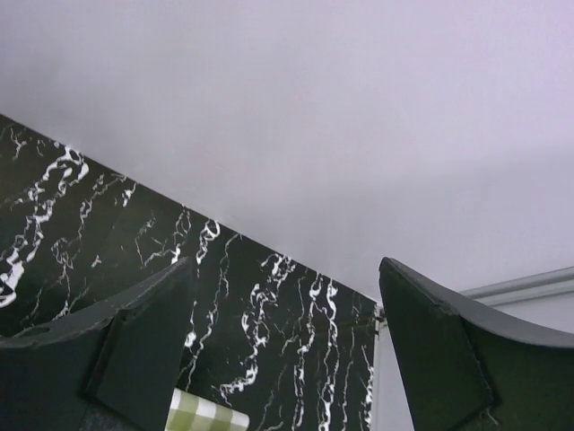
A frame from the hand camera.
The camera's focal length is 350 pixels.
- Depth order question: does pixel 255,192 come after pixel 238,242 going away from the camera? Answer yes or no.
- No
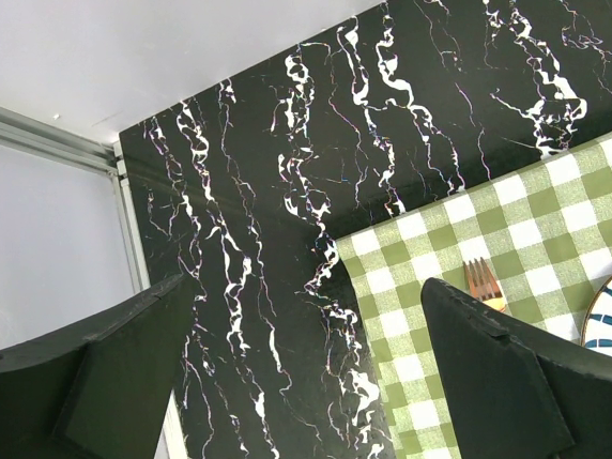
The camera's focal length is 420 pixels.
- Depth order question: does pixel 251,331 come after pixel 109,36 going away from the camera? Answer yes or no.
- Yes
